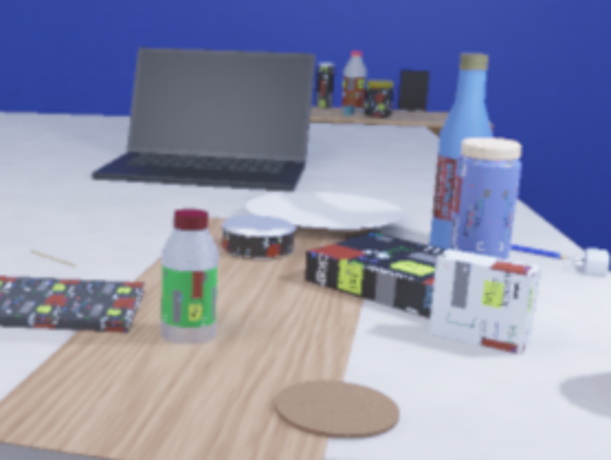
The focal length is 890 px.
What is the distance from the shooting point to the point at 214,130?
5.314 feet

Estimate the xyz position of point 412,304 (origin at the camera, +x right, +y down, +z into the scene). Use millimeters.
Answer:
(100, 71, 860)

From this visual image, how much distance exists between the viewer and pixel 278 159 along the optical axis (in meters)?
1.604

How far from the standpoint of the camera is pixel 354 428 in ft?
2.004

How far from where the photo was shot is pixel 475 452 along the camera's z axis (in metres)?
0.602

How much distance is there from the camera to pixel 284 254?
1.017 metres

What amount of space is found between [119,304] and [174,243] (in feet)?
0.358

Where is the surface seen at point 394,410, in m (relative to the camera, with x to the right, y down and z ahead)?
(0.063, 0.128, 0.643)

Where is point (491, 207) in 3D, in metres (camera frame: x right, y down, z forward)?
(0.190, -0.023, 0.954)

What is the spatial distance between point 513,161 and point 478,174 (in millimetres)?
39

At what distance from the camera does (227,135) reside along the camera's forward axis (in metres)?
1.617

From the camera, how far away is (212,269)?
74.3 cm

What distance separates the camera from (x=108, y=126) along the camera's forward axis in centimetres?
202.0

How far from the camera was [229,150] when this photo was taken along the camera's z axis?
1.611 m
